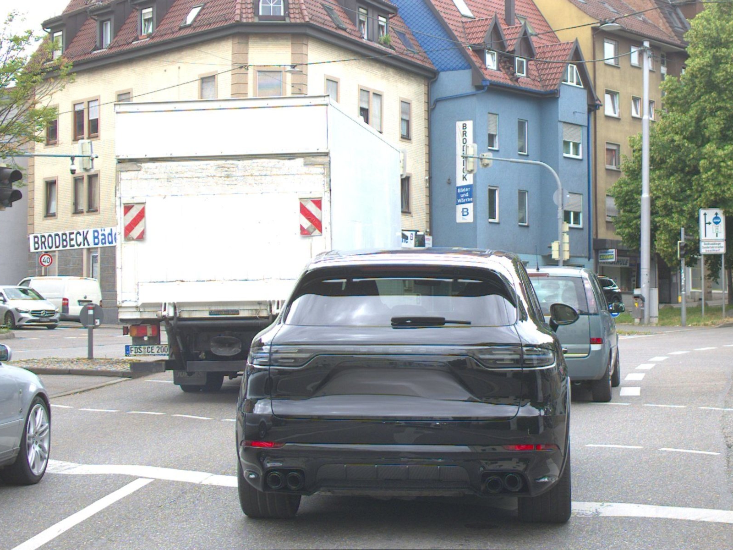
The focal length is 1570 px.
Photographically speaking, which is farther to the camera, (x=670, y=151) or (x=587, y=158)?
(x=587, y=158)

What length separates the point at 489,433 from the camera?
8286 millimetres

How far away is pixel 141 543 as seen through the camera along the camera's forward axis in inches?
344

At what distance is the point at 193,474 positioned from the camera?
1168cm

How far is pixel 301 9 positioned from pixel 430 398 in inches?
2103

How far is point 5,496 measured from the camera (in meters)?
10.4

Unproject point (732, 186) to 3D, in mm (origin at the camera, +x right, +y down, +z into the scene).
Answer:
(12843, -3088, 55013)

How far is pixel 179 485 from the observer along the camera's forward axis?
11.1m

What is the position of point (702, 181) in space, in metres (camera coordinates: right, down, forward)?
(12.24, -3.37, 57.17)

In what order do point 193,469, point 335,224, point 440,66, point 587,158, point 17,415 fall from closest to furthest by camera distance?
point 17,415 < point 193,469 < point 335,224 < point 440,66 < point 587,158

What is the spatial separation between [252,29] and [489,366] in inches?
2078

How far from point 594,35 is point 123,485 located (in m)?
69.6

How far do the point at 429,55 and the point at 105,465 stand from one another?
5833cm

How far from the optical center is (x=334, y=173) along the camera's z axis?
693 inches

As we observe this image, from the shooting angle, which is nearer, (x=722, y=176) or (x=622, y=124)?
(x=722, y=176)

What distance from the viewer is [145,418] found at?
1646 centimetres

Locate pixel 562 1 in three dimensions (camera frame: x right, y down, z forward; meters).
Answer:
(9.92, -13.72, 79.25)

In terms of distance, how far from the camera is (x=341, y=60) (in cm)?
6234

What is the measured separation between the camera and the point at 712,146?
57.6 m

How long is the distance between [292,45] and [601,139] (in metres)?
20.4

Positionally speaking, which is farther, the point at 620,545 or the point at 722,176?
the point at 722,176

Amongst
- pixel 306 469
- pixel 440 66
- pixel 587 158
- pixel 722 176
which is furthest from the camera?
pixel 587 158

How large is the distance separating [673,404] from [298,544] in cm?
1013
